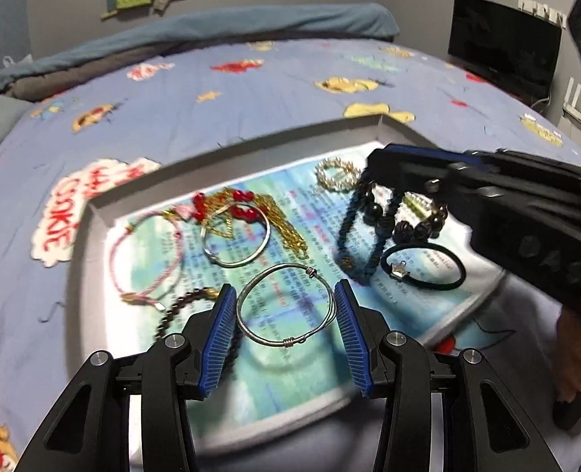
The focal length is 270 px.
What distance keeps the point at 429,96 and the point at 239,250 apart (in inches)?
18.04

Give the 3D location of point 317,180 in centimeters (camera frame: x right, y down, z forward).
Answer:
(2.3, -4.7, 22.5)

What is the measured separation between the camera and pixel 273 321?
0.478 ft

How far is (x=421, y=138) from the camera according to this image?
0.22 m

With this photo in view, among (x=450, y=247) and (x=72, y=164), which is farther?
(x=72, y=164)

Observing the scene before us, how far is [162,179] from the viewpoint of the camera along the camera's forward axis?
194 millimetres

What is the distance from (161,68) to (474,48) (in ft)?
5.26

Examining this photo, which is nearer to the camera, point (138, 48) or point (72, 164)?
point (72, 164)

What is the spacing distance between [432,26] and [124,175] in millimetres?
2040

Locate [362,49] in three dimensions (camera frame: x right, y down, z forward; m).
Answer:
(0.238, -0.603, 0.689)

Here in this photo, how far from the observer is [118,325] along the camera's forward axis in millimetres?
138

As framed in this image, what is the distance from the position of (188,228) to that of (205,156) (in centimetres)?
6.0

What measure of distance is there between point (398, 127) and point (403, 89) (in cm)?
26.8

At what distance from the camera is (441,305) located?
0.14 meters

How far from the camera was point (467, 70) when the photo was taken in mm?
1082

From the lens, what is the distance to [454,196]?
3.26 inches

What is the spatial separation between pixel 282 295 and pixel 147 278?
0.09 metres

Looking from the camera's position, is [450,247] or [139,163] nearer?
[450,247]

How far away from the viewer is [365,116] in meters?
0.24

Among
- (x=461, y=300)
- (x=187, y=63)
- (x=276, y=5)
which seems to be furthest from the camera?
(x=276, y=5)

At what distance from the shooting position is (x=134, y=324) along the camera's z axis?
139mm

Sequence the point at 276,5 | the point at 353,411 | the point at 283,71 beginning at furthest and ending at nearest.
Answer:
the point at 276,5 → the point at 283,71 → the point at 353,411

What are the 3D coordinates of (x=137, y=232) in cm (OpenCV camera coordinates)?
(-12.2, -0.1, 18.8)
